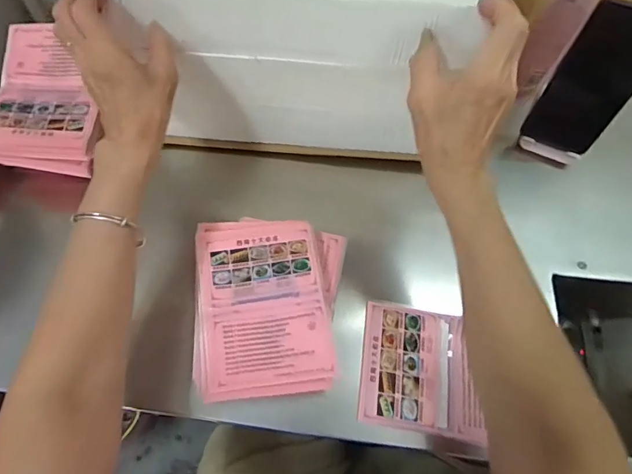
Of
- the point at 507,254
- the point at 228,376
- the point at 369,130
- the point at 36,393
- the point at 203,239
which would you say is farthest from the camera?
the point at 369,130

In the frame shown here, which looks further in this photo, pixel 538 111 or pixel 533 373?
pixel 538 111

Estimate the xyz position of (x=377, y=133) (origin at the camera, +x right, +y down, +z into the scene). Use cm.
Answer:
(7.0, -12.0, 51.2)

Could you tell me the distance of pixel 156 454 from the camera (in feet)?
3.236

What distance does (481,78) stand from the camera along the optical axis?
1.065 ft

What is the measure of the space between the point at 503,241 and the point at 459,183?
0.054m

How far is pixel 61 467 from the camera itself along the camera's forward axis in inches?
11.23

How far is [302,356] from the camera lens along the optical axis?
43.1 cm

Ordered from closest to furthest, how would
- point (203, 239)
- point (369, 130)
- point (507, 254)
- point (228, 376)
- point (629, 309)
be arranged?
point (507, 254), point (228, 376), point (203, 239), point (369, 130), point (629, 309)

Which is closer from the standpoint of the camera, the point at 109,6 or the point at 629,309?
the point at 109,6

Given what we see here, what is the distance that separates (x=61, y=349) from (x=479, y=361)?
31.5 cm

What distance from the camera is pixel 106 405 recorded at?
31.2 centimetres

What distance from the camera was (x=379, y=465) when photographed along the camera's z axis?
0.657 meters

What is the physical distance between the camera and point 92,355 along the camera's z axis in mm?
310

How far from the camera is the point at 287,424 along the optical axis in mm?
508

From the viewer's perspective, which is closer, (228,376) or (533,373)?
(533,373)

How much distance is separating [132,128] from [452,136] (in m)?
0.257

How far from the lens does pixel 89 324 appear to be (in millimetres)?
311

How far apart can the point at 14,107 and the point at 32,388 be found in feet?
1.102

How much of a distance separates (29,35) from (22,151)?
0.157m

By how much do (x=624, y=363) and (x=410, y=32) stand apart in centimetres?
54.1

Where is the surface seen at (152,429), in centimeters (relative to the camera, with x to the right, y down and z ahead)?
(-38.7, 45.2, 99.6)

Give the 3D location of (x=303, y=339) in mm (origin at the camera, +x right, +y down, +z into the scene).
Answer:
(-13, 103, 440)
